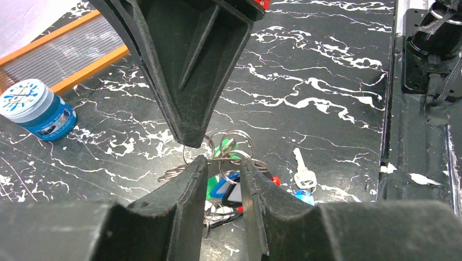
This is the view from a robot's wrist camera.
Prompt: How much more must the gripper move forward for its fingers to be level with the key at <305, 179>? Use mm. No need to be exact. Reply in plain English.
Response: 52 mm along the approach axis.

Prompt: For the key at <305, 179>, what's the left/right correction for the gripper? Use mm. No need to be exact. Reply in plain English.
Response: It comes to 95 mm right.

